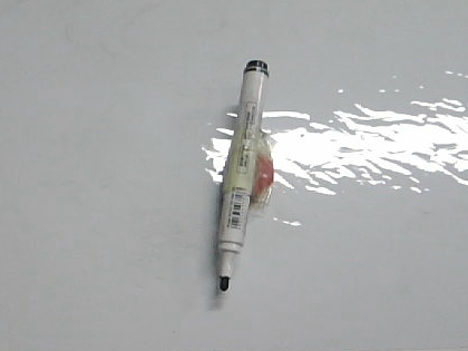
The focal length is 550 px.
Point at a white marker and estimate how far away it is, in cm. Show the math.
Location: (239, 177)
Edge pixels: (222, 290), (256, 61)
Size in the image = √((256 − 222)² + (290 − 61)²) = 232 px
Actual size ≈ 13.7 cm
Depth = focal length × actual size / size in the image = 550 × 13.7 / 232 = 32.5 cm
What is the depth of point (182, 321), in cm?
30.4
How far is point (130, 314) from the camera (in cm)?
30.4
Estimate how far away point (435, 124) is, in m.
0.350
